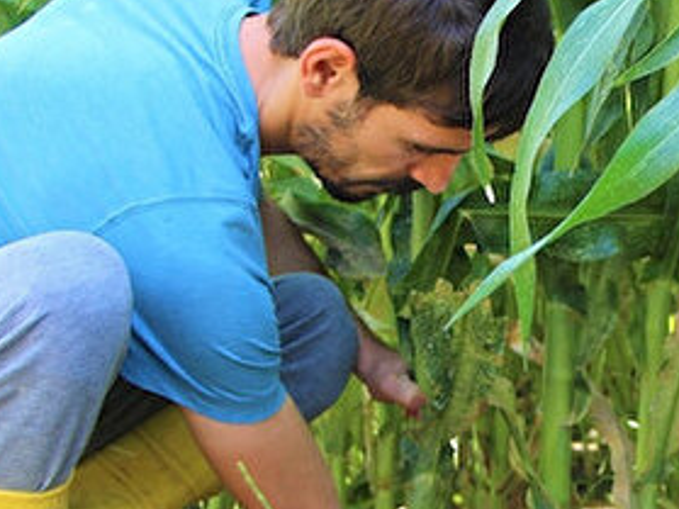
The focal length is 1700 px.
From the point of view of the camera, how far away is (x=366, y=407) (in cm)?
266

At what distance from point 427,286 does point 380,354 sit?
0.44ft

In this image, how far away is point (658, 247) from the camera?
2.07 metres

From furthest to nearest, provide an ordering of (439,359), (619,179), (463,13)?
1. (439,359)
2. (463,13)
3. (619,179)

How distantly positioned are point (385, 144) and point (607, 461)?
1242 mm

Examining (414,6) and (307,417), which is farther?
(307,417)

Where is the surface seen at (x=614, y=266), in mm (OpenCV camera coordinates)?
(344, 15, 2110)

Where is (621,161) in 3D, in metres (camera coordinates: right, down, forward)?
(0.23, -0.08, 1.40)

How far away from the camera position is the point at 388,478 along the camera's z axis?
8.11 feet

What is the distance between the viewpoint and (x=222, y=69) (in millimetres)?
2009

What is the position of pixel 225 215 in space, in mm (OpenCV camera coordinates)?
(-123, -42, 1869)

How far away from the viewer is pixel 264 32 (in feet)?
6.69

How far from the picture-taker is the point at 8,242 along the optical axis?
2052mm

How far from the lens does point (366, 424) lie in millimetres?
2662

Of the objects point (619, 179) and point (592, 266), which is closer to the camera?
point (619, 179)

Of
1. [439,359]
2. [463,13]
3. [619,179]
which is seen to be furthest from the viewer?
[439,359]

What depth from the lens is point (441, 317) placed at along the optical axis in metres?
2.16

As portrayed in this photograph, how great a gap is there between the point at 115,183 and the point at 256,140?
0.57 feet

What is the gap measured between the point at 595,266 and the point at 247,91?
1.61 feet

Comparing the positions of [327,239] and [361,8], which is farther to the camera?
[327,239]

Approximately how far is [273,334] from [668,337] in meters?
0.58

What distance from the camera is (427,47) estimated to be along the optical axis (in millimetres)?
1859

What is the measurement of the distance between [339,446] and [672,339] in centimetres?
71
